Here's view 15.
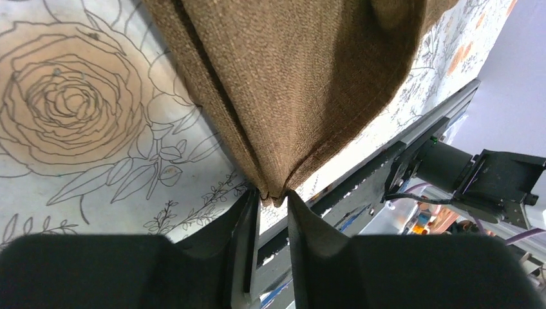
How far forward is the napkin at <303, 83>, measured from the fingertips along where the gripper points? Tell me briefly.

About 2.8 centimetres, forward only.

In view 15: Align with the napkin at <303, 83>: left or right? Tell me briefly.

Easy: right.

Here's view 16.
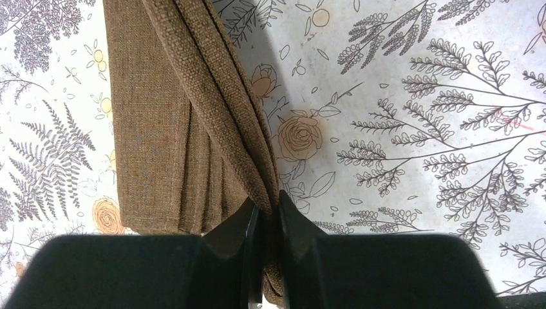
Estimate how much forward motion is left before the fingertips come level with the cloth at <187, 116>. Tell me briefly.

Something like 4.6 centimetres.

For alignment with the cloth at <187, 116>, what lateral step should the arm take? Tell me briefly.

I'd say 5.1 centimetres left.

